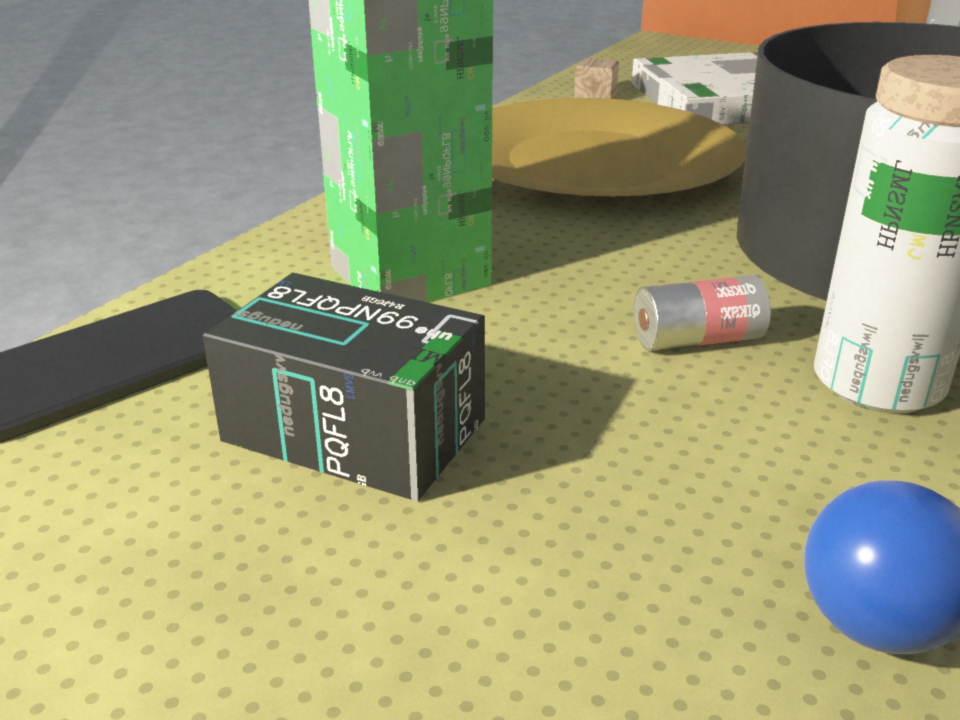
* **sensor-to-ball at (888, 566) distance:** 11.9 in
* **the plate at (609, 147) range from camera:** 29.9 in
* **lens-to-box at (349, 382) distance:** 15.1 in
